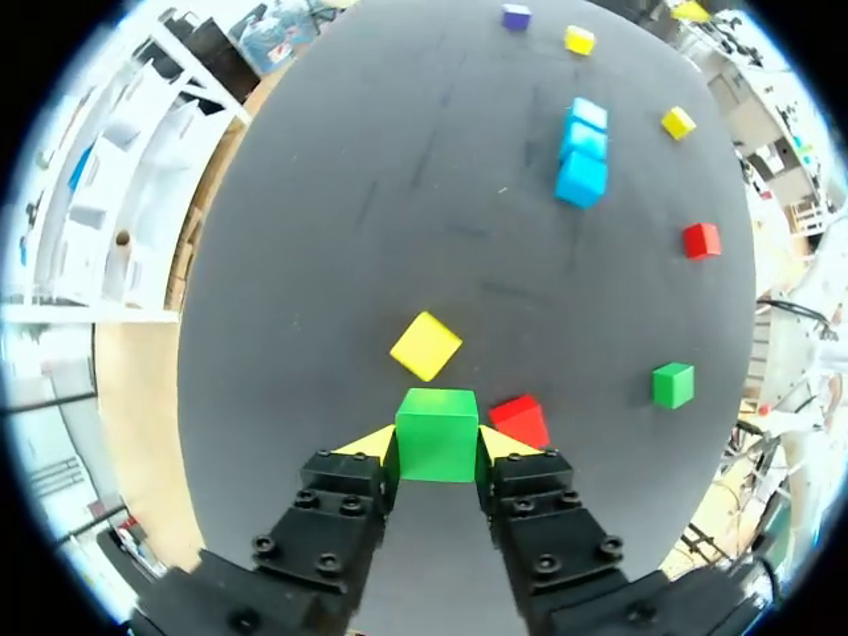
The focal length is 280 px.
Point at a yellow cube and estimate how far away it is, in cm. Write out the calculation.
Position in the image: (425, 347)
Endpoints: (408, 368), (443, 325)
Apparent span = √((443 − 408)² + (368 − 325)²) = 55 px
Real span ≈ 3.4 cm
Distance from the camera = focal length × real span ÷ apparent span = 280 × 3.4 ÷ 55 = 17.3 cm
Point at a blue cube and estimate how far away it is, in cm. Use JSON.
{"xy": [581, 182], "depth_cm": 16.3}
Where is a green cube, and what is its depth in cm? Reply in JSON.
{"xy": [437, 420], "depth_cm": 9.8}
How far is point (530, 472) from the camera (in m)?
0.07
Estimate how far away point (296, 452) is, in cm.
19.8
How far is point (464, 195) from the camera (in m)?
0.19
